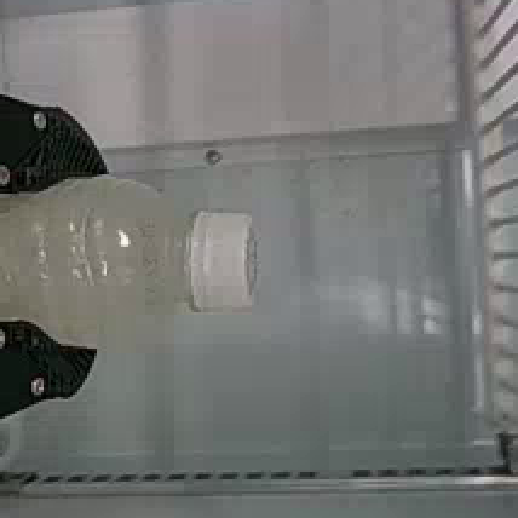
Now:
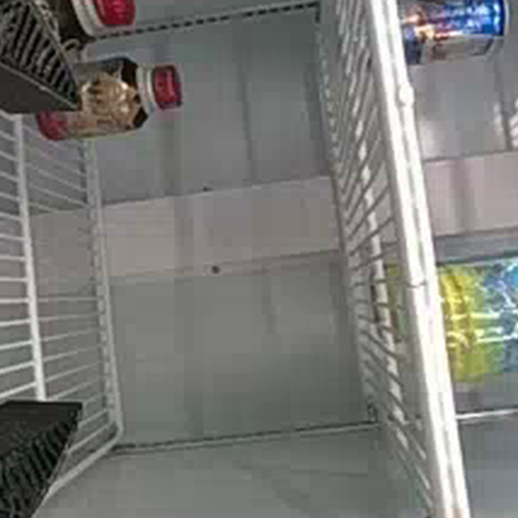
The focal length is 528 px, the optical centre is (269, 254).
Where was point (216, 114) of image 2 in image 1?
out of view
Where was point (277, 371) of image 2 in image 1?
[314, 351]
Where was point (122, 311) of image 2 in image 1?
hidden
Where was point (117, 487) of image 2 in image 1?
out of view
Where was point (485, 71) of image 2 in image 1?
out of view
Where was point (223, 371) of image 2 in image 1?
[215, 344]
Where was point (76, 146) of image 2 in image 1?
out of view
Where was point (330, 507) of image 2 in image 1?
out of view
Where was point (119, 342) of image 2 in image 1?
hidden
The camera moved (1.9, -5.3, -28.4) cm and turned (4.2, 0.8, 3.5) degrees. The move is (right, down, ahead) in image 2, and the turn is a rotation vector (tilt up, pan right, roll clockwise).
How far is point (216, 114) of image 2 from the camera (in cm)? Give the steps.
Match in image 1: out of view, so can't triangulate
Depth by eye ≈ 61.9 cm
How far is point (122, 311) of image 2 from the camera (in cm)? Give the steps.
Match in image 1: hidden, so can't triangulate
Depth by eye ≈ 61.3 cm
